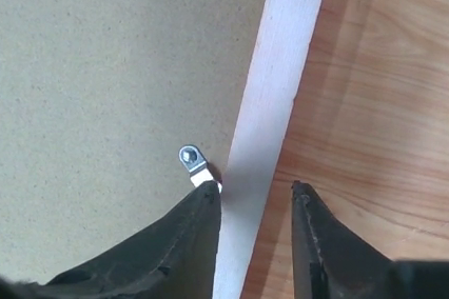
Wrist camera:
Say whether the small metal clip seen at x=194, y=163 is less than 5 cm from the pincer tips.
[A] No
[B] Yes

[B] Yes

